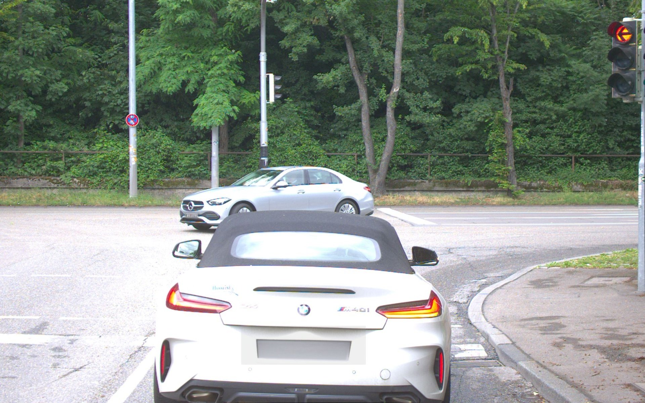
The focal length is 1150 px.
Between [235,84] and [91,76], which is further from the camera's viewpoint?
[91,76]

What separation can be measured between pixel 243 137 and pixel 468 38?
28.9 ft

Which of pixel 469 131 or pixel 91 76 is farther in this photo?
pixel 91 76

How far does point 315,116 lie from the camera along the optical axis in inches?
1616

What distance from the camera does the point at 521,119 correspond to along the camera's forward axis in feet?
126

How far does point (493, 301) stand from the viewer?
13.8 metres

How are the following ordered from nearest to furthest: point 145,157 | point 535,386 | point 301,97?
1. point 535,386
2. point 145,157
3. point 301,97

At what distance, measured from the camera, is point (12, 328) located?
36.4 ft

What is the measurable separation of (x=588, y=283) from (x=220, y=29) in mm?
26492

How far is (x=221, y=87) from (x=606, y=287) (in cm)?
2522

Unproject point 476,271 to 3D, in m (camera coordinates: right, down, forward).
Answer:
(2.33, 1.09, 17.13)

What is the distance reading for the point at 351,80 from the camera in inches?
1542

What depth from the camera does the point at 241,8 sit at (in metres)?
37.3

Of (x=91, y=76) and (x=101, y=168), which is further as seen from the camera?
(x=91, y=76)

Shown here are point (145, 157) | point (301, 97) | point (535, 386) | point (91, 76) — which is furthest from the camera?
point (91, 76)

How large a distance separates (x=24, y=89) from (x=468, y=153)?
1540 centimetres

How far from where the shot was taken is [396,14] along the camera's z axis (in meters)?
38.9

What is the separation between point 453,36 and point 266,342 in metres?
36.4

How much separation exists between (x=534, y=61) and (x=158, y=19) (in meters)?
14.3

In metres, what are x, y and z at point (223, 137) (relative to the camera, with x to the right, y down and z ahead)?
(-3.75, -2.31, 44.49)

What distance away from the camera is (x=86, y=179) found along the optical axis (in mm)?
39058

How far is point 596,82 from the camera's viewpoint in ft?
127

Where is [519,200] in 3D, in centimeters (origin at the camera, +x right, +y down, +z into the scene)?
(659, 11, 3800)
